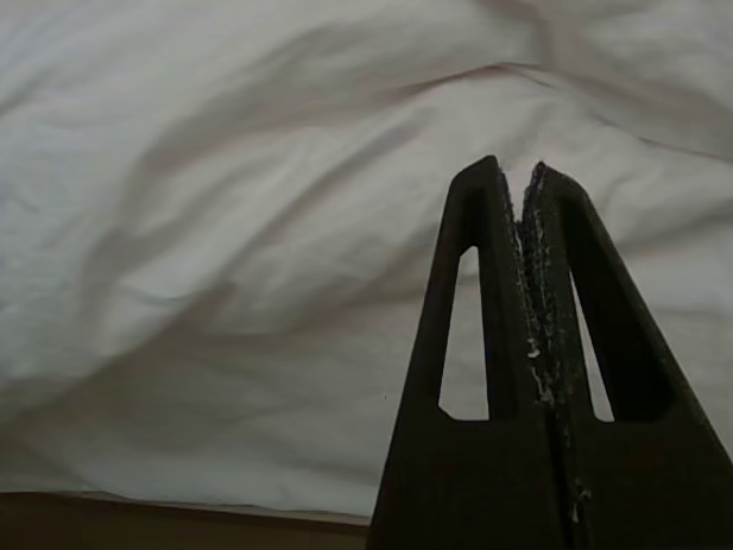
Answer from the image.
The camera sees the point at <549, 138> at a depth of 39.0 cm.
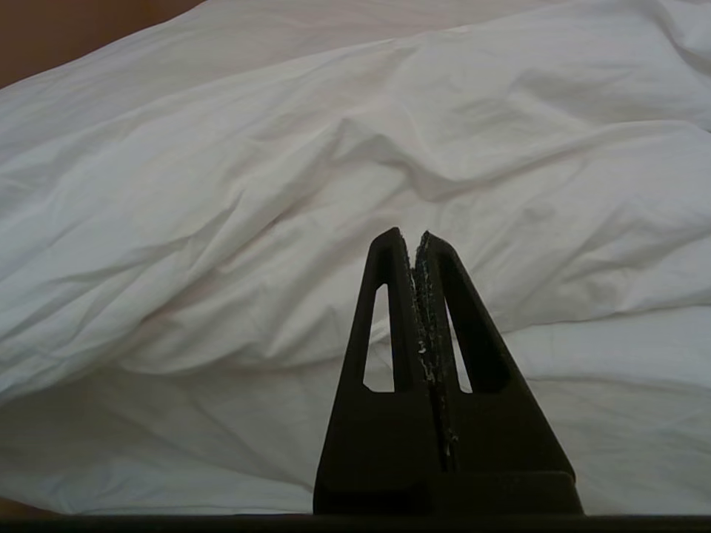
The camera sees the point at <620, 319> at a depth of 35.8 cm.
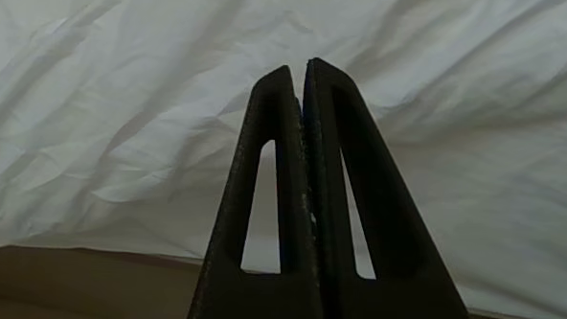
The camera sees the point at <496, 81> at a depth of 41.5 cm.
